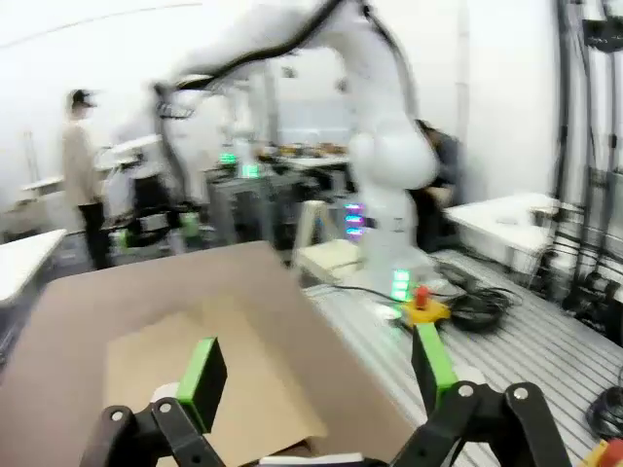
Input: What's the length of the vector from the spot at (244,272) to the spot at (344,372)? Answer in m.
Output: 0.364 metres
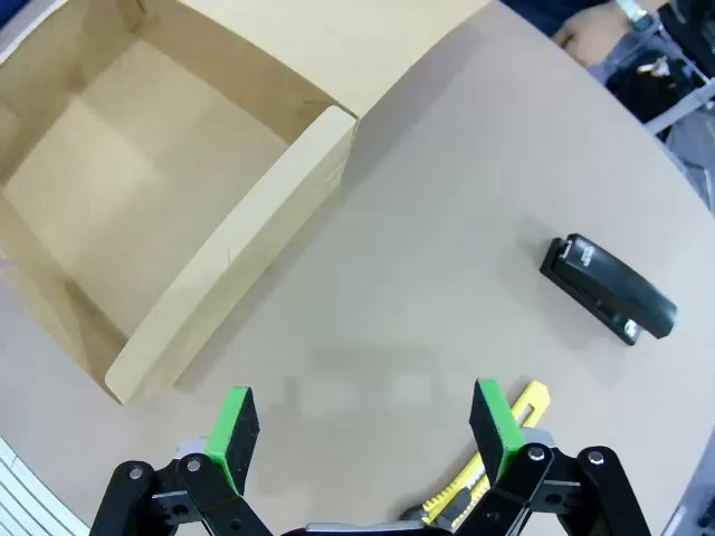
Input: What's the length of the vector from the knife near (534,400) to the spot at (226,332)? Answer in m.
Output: 0.220 metres
